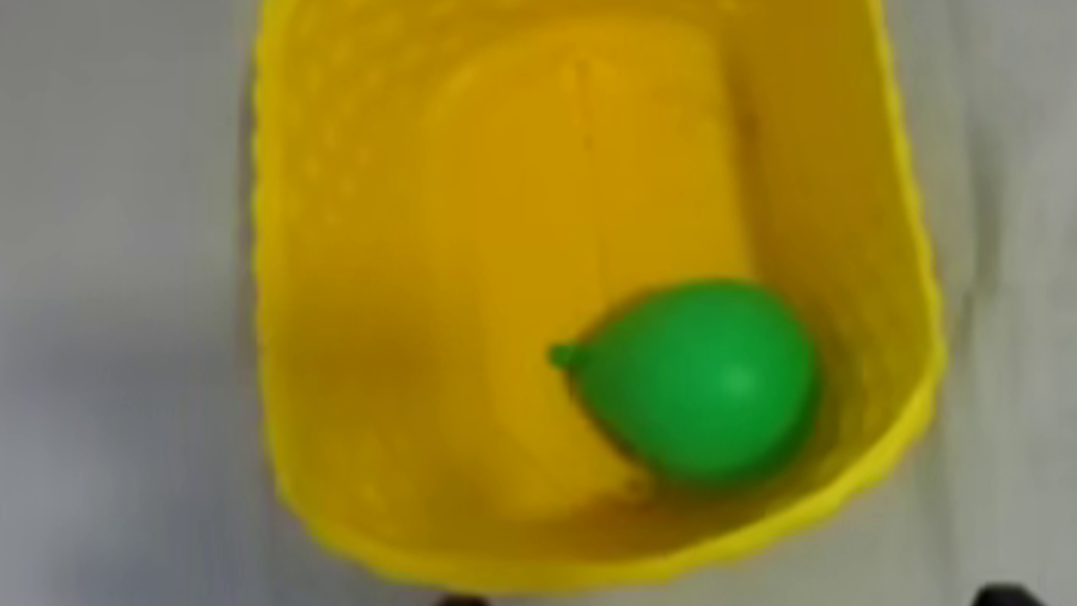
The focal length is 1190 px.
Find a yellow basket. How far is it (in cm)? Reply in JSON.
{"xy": [347, 136], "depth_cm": 38.2}
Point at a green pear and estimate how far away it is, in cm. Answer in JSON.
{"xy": [699, 384], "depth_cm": 37.7}
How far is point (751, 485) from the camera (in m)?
0.386
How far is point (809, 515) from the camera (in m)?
0.307
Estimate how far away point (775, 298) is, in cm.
40.0
